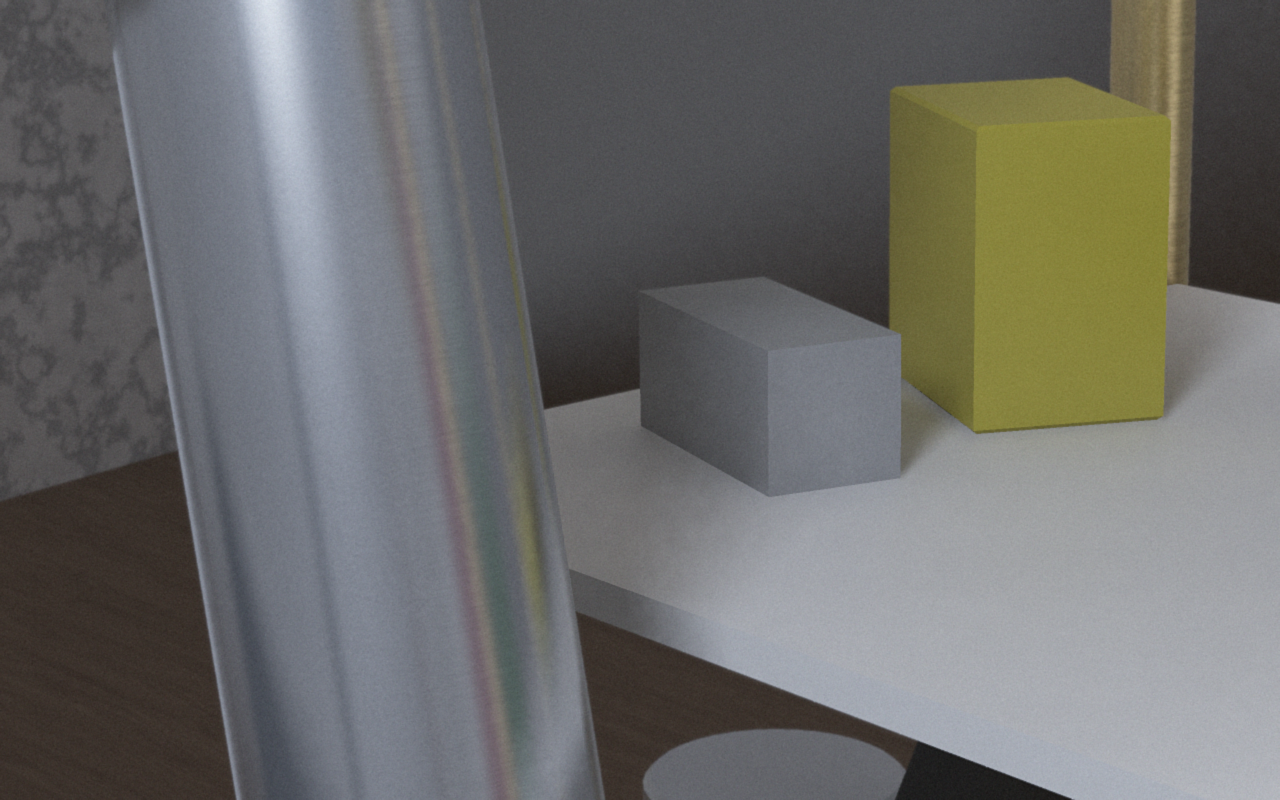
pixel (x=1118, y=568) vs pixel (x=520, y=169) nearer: Pixel (x=1118, y=568).
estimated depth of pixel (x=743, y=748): 0.852 m.
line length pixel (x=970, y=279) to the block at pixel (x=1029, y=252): 0.012 m.
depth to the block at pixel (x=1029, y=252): 0.573 m.
